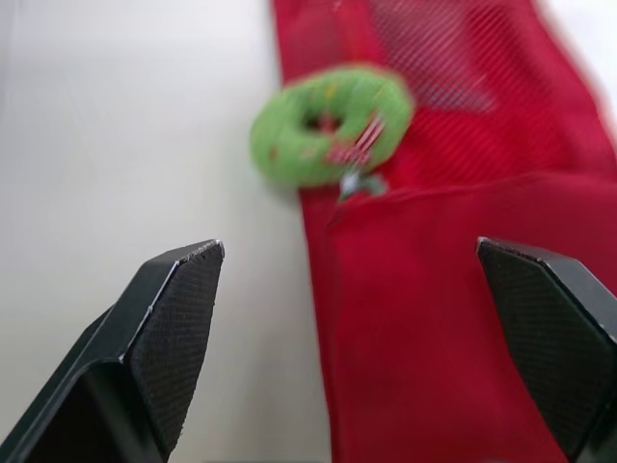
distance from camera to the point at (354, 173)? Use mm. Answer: Close to 156 mm.
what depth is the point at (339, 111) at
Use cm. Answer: Roughly 16.6 cm from the viewpoint.
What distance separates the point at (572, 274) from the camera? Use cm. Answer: 6.9 cm from the camera.
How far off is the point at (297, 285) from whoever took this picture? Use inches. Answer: About 5.8 in.
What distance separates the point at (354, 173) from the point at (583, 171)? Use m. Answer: I'd say 0.117 m.
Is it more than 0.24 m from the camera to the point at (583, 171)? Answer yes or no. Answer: no
